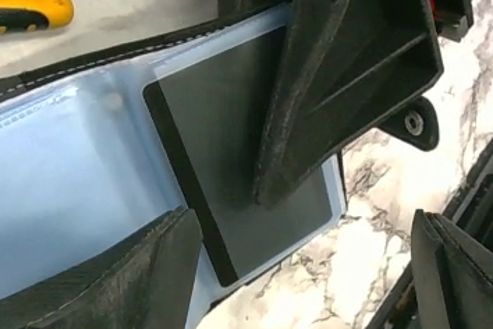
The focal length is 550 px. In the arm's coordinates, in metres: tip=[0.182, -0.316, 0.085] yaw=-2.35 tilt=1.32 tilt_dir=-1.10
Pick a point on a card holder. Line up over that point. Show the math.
Card holder: pixel (14, 191)
Going straight down, the gripper lands at: (149, 247)
Gap right in the picture ≈ -0.054 m
Gap up in the picture ≈ 0.008 m
Picture right, in the arm's axes = (cos(yaw), sin(yaw)) = (cos(-2.35), sin(-2.35)) = (-0.703, -0.711)
Picture up, in the arm's axes = (-sin(yaw), cos(yaw)) = (0.711, -0.703)
Move = gap right × picture right + gap up × picture up = -0.054 × (-0.703, -0.711) + 0.008 × (0.711, -0.703) = (0.044, 0.033) m
New position = tip + move = (0.182, -0.316) + (0.044, 0.033) = (0.226, -0.283) m
Length of the move = √(0.044² + 0.033²) = 0.055 m
Lined up before the move (within 0.02 m)? 0.055 ≥ 0.02, so no
